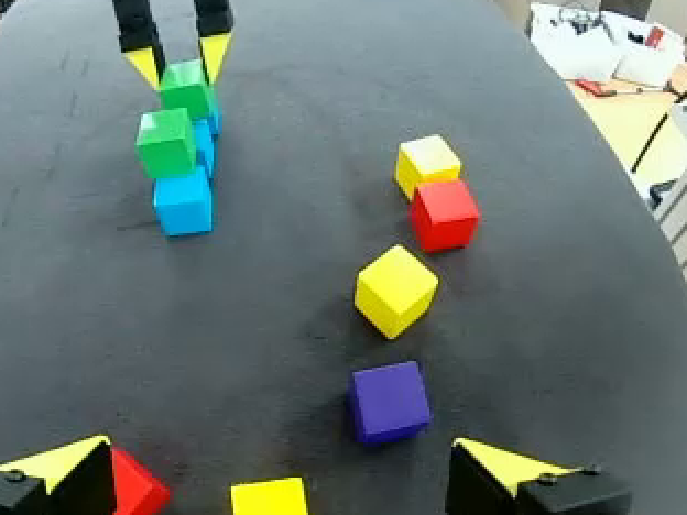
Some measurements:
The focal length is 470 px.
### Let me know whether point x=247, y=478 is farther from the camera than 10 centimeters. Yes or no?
yes

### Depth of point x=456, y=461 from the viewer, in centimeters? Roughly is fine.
10 centimeters

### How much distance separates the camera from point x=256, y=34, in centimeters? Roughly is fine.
42 centimeters

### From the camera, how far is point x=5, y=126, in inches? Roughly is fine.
14 inches

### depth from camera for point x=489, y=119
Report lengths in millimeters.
356 millimeters

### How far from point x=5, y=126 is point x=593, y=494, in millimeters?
490 millimeters

